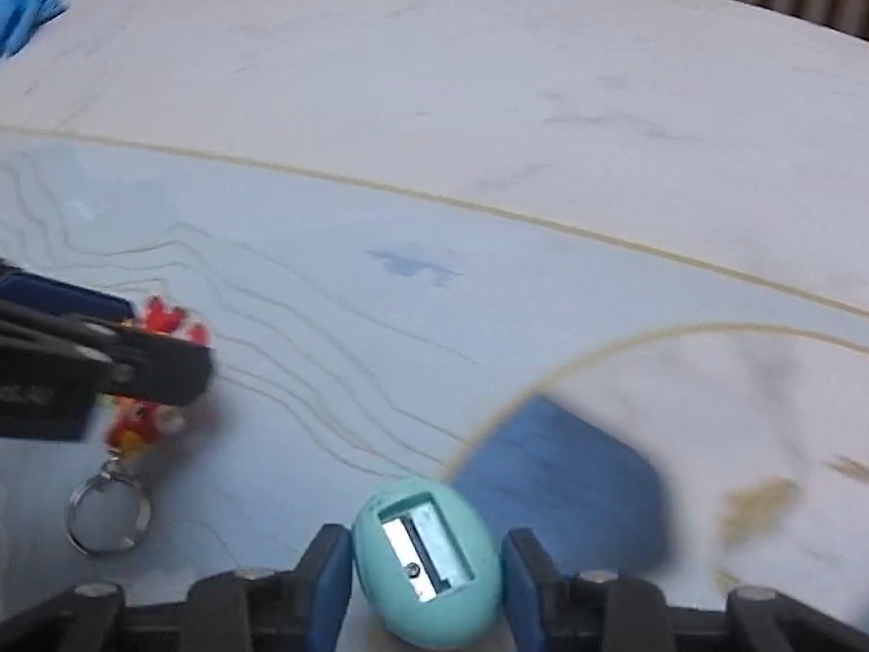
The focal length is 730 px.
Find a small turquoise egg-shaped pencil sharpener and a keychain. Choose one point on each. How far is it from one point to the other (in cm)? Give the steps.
Small turquoise egg-shaped pencil sharpener: pixel (427, 561), depth ≈ 13.3 cm
Keychain: pixel (139, 424), depth ≈ 21.2 cm
Offset across the image ≈ 9.1 cm
Depth offset = 21.2 - 13.3 = 7.9 cm
Straight-line distance = √(offset across the image² + depth offset²) = √(9.1² + 7.9²) = 12.1 cm
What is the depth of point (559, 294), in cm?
26.9
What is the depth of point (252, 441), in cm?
23.3
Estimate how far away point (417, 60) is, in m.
0.39
